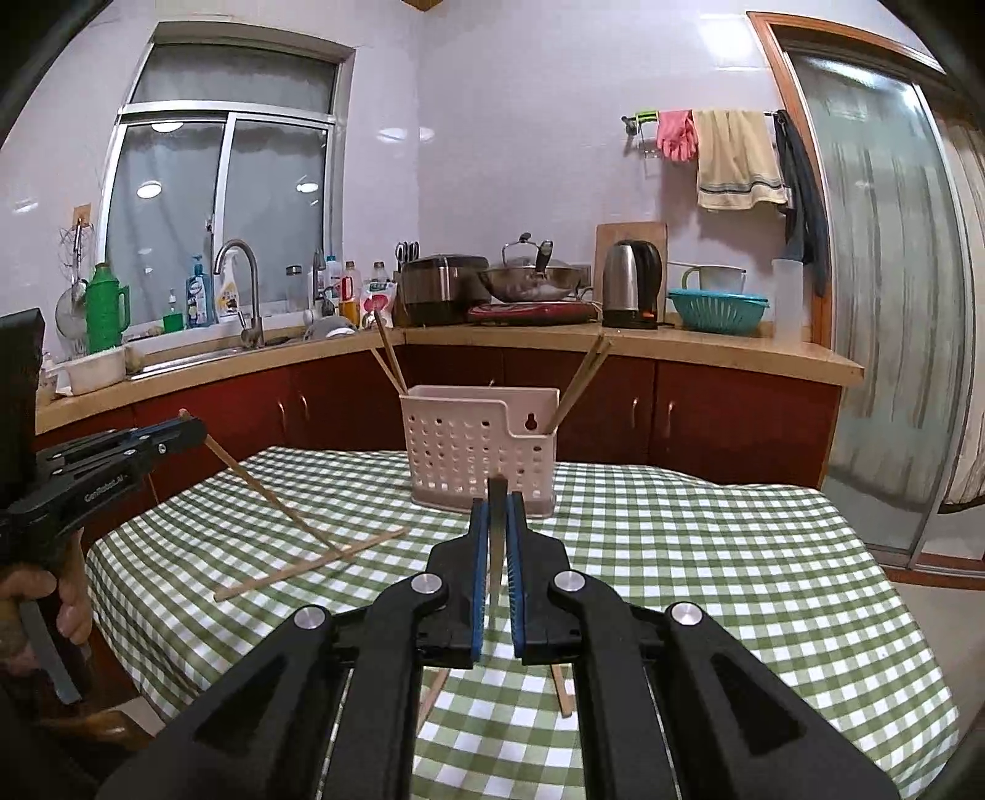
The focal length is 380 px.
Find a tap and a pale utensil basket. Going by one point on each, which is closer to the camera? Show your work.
Tap: at (251, 334), depth ≈ 105.7 cm
Pale utensil basket: at (466, 434), depth ≈ 42.6 cm
Depths: 42.6 < 105.7
Answer: pale utensil basket
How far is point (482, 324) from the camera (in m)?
1.088
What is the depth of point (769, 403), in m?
0.539
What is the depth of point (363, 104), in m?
1.269
